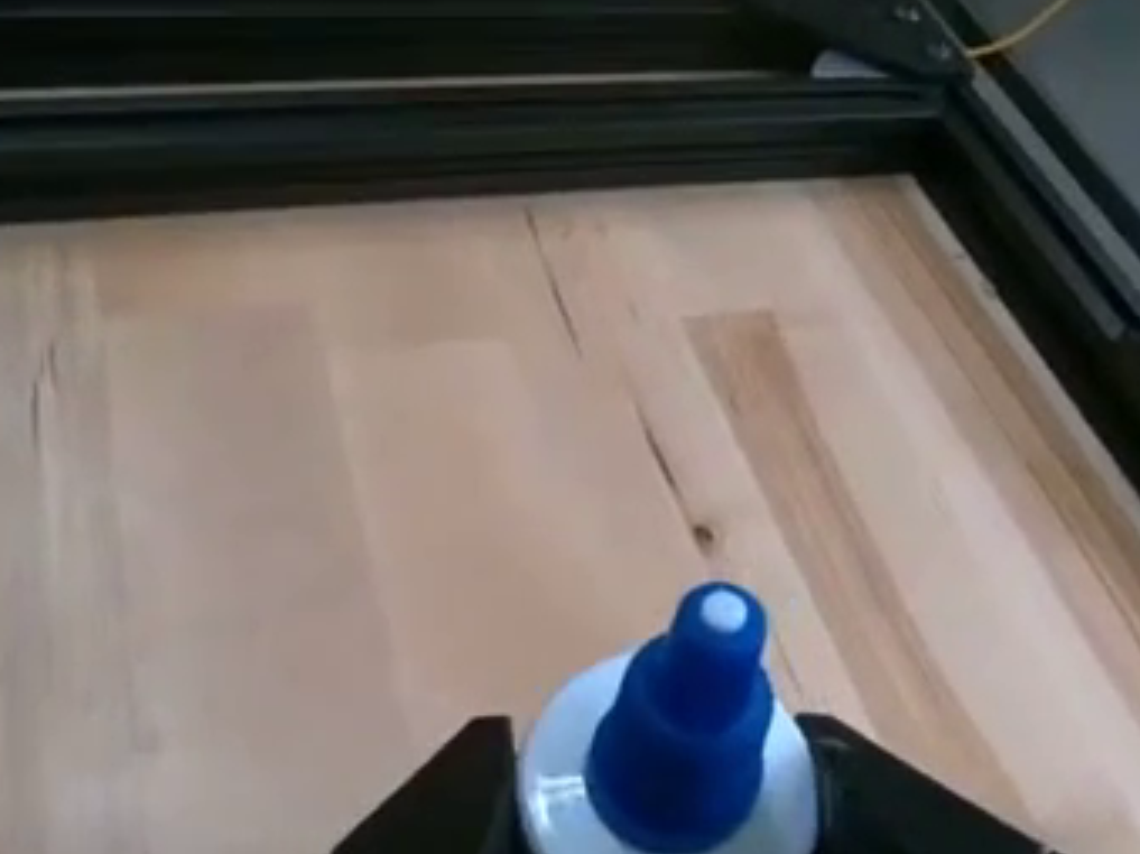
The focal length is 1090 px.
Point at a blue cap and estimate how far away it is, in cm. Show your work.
Location: (680, 738)
Edge pixels: (619, 694), (763, 742)
Apparent size = √((763 − 619)² + (742 − 694)²) = 152 px
Actual size ≈ 1.2 cm
Distance from the camera = focal length × actual size / apparent size = 1090 × 1.2 / 152 = 8.6 cm
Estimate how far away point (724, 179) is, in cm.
30.6
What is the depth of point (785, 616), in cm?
22.3
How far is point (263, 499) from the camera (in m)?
0.220
